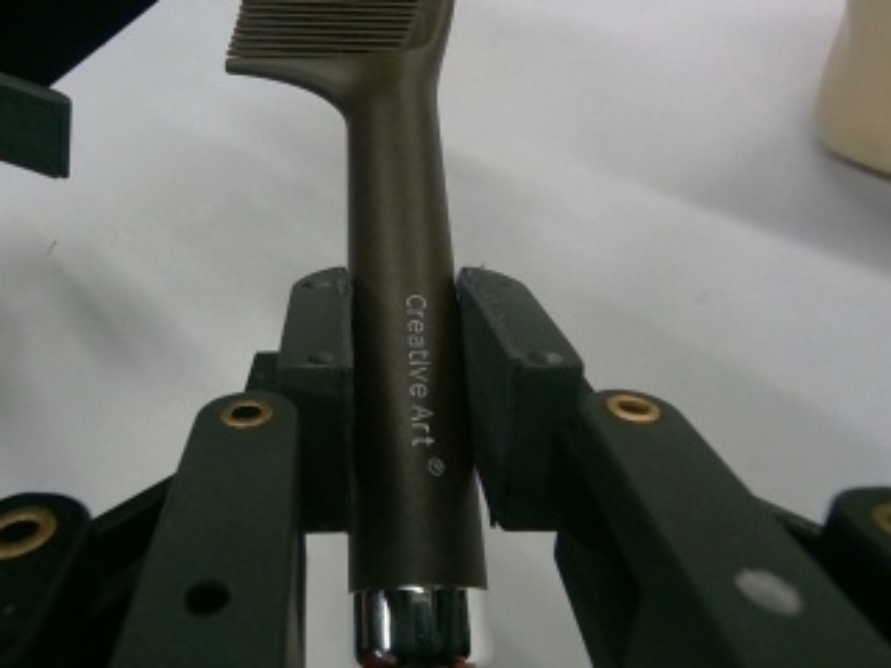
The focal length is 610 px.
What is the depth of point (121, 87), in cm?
36.4
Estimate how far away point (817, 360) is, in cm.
15.2
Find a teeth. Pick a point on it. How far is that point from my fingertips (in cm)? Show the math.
Where the fingertips would meet: at (408, 368), depth: about 11.2 cm
Teeth: at (310, 29), depth: about 12.8 cm
Ahead = object depth - fingertip depth = 12.8 - 11.2 = 1.6 cm
Right of the fingertips: about -2.0 cm
Down from the fingertips: about -7.1 cm
Total distance = sqrt(ahead^2 + right^2 + down^2) = sqrt(1.6^2 + (-2.0)^2 + (-7.1)^2) = 7.5 cm
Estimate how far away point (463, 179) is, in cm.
22.7
